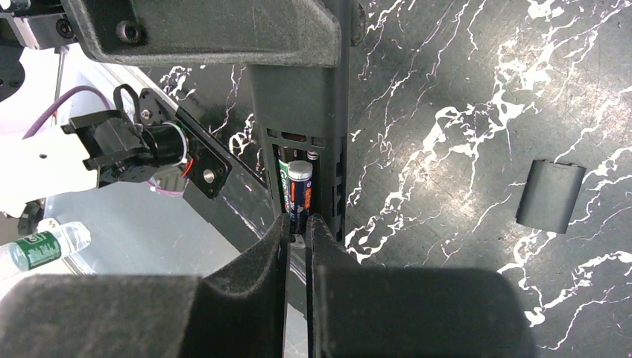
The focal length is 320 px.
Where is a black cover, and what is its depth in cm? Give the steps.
Pixel: (550, 195)
Edges: (539, 229), (559, 163)
Size in the image = sqrt((559 - 539)^2 + (229 - 163)^2) = 69 px
True size: about 6.4 cm
Depth = focal length * true size / size in the image = 320 * 6.4 / 69 = 29.7 cm
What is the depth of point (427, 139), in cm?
33.1
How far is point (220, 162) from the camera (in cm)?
46.3
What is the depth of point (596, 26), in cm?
25.3
